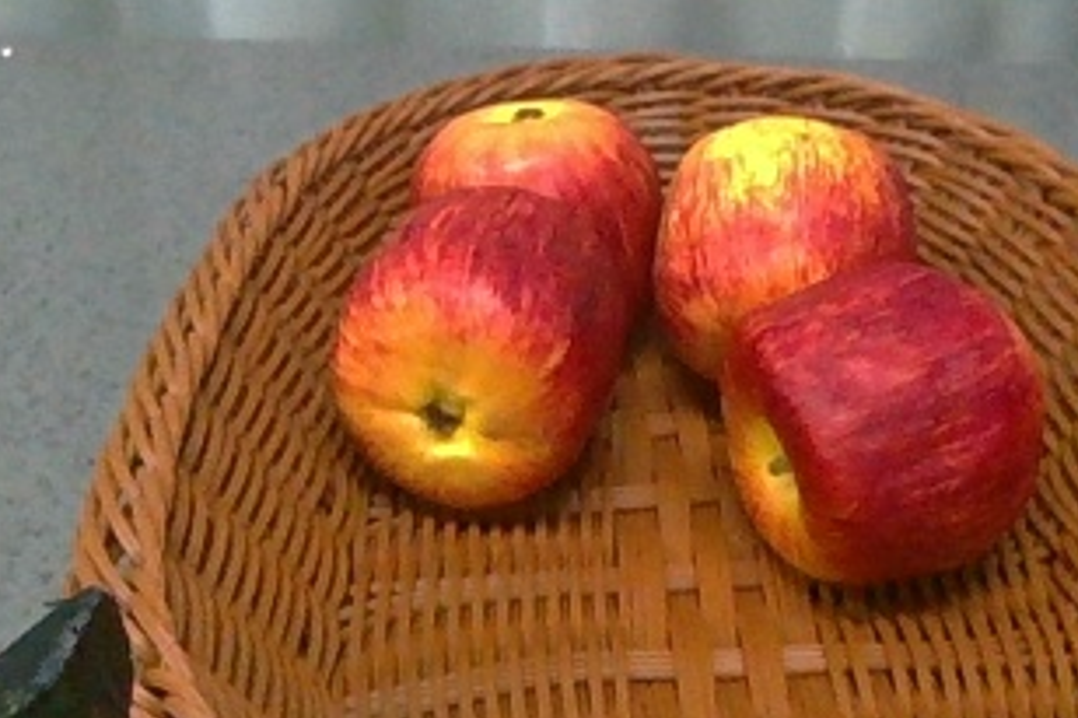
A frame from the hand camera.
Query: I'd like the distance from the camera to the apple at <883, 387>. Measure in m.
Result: Around 0.284 metres.
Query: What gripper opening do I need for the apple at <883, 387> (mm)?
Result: Best guess: 71 millimetres.
